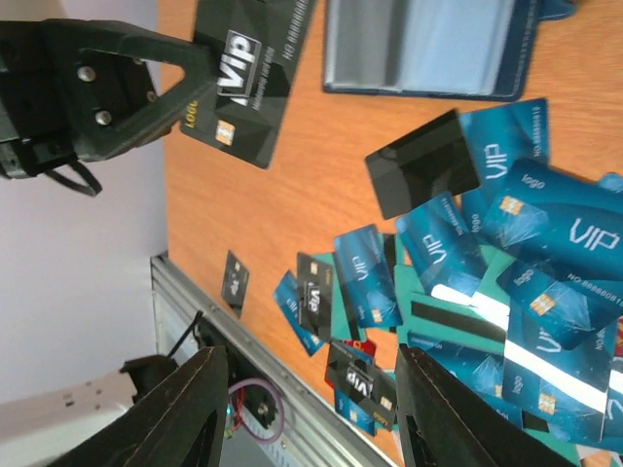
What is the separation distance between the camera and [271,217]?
1.401 ft

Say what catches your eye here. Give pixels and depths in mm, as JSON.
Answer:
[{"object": "black VIP credit card", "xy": [243, 84], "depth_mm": 179}]

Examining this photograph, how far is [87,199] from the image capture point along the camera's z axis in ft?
2.096

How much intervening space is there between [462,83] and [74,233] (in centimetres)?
65.0

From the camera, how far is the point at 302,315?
41.3 centimetres

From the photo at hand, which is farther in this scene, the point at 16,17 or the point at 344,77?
the point at 344,77

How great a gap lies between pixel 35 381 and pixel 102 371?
114 mm

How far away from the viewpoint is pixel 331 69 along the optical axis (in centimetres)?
29.8

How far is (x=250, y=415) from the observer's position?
1.730 feet

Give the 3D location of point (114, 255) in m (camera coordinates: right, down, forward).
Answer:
(-0.360, 0.046, 0.704)

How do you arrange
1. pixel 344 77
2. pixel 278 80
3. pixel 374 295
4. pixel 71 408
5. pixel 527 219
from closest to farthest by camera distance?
pixel 278 80
pixel 527 219
pixel 344 77
pixel 374 295
pixel 71 408

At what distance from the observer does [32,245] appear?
24.00 inches

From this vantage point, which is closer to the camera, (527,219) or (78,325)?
(527,219)

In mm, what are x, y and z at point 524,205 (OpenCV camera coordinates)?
(125, -15, 221)

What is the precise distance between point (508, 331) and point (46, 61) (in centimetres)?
29.5

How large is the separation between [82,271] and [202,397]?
27.90 inches

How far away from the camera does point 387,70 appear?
10.50 inches

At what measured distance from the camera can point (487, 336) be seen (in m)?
0.253
